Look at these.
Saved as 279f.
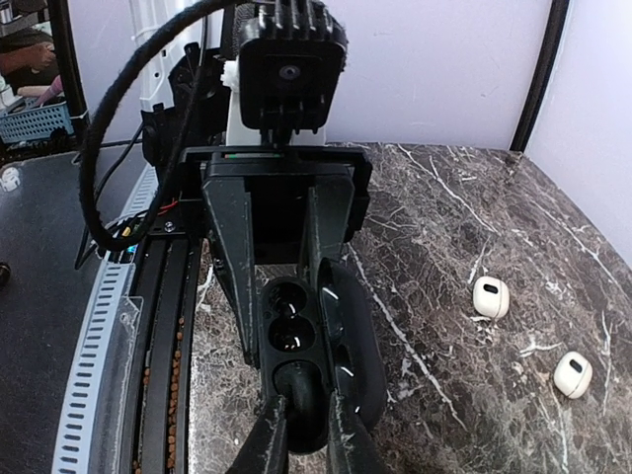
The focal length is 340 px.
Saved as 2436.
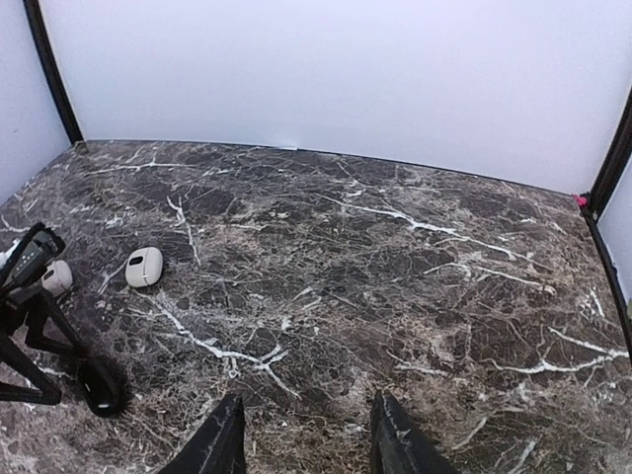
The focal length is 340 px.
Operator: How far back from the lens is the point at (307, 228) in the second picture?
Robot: Around 16.5 in
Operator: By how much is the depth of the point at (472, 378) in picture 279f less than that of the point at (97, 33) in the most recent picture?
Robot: 9.8 in
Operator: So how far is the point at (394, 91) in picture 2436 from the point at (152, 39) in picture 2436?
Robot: Around 18.1 in
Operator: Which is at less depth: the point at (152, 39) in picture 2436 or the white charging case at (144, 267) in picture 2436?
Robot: The white charging case at (144, 267) in picture 2436
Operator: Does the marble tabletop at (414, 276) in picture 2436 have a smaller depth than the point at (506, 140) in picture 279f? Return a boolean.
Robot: True
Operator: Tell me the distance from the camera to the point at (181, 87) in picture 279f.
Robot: Around 10.0 in
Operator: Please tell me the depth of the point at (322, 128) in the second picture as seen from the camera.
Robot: Around 22.3 in
